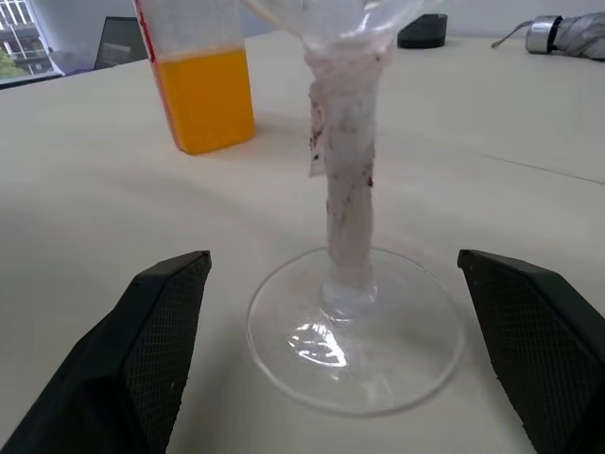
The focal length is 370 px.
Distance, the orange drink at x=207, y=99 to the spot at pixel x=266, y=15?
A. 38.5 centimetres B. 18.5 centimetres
B.
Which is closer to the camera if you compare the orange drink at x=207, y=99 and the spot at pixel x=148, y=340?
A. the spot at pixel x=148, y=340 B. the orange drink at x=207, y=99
A.
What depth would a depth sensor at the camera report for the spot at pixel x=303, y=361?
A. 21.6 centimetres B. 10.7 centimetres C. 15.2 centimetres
B.
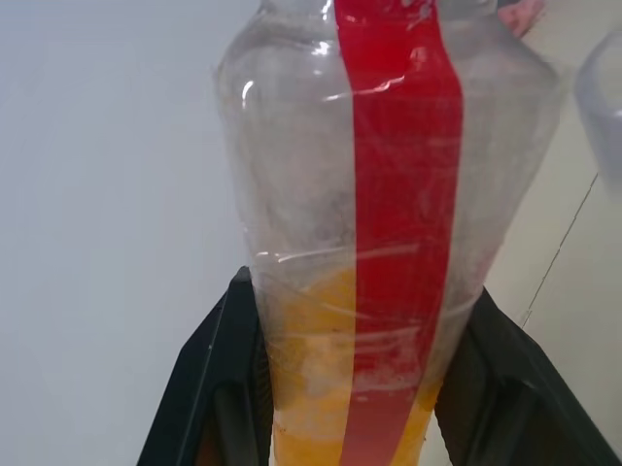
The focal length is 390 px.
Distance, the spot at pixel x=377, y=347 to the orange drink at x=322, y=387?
1.3 centimetres
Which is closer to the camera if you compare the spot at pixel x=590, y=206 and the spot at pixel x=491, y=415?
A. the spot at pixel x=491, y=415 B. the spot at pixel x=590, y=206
A.
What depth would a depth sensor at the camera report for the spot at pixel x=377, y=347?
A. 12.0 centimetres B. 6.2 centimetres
B.
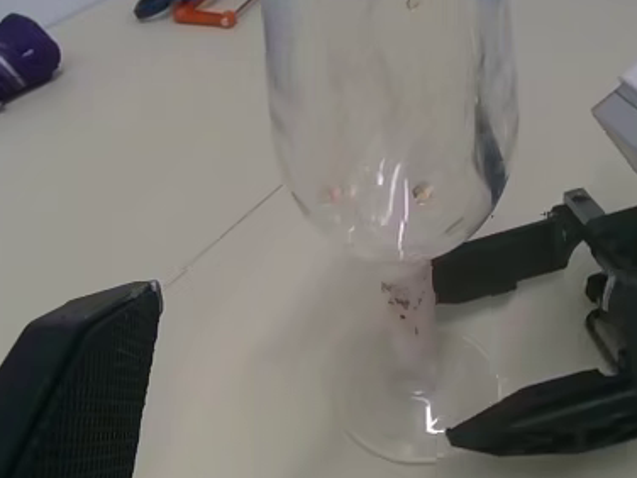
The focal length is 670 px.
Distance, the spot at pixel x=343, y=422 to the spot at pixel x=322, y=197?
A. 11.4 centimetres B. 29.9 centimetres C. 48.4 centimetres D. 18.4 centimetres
A.
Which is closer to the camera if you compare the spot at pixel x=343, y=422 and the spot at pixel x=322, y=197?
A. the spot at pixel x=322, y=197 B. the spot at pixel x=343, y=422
A.
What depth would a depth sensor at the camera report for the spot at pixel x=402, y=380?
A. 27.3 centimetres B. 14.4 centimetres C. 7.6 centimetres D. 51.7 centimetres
A.
